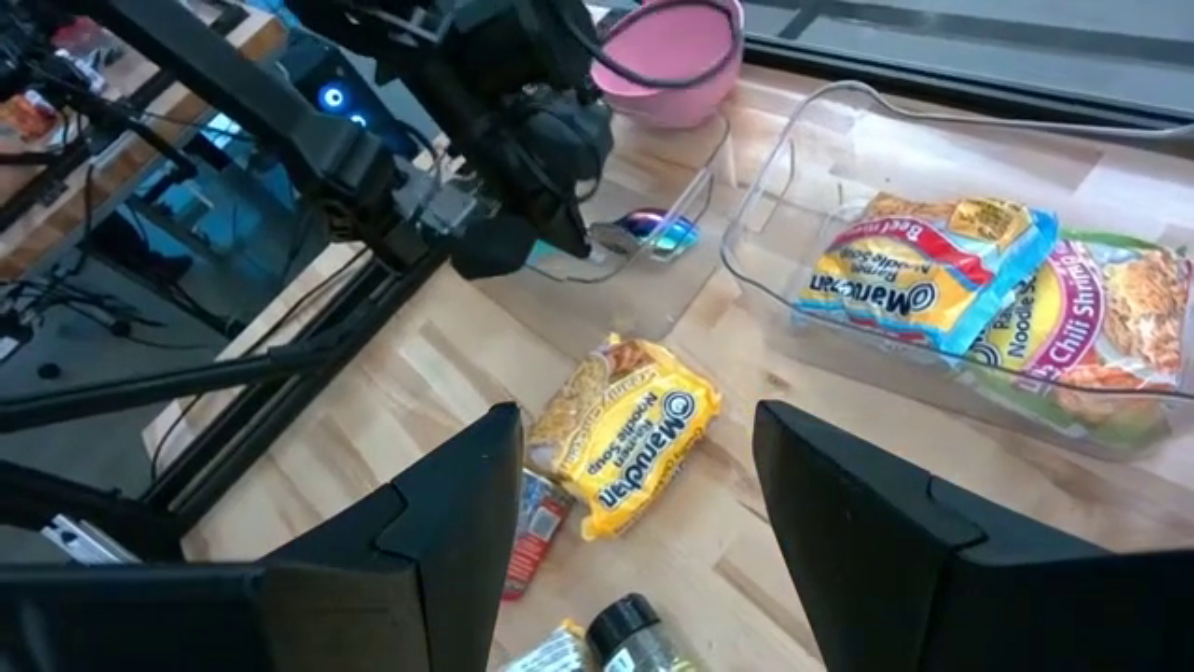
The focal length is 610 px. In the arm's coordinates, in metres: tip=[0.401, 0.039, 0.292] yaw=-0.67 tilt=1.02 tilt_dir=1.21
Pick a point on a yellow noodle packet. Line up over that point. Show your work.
Yellow noodle packet: pixel (625, 434)
Going straight down, the gripper lands at: (854, 639)
Error right in the image ≈ -0.111 m
Error up in the image ≈ 0.124 m
Image right, in the arm's axes = (cos(yaw), sin(yaw)) = (cos(-0.67), sin(-0.67)) = (0.784, -0.621)
Image up, in the arm's axes = (-sin(yaw), cos(yaw)) = (0.621, 0.784)
Move = error right × image right + error up × image up = -0.111 × (0.784, -0.621) + 0.124 × (0.621, 0.784) = (-0.010, 0.166) m
New position = tip + move = (0.401, 0.039) + (-0.010, 0.166) = (0.391, 0.205) m
Length of the move = √((-0.010)² + 0.166²) = 0.166 m
Lined up before the move (within 0.02 m)? 0.166 ≥ 0.02, so no
